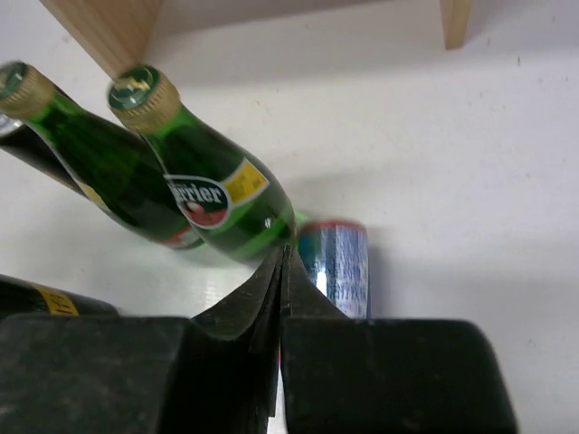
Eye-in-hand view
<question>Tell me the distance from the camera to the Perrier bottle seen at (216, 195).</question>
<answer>~19.7 cm</answer>
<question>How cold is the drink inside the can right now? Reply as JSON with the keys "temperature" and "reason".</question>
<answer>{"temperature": null, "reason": "The photo can't show how warm or cold the drink is."}</answer>
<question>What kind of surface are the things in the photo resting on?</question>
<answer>They are resting on a plain, flat white surface.</answer>
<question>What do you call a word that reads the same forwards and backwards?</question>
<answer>A palindrome</answer>
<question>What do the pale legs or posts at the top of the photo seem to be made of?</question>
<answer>They seem to be made of light-coloured wood.</answer>
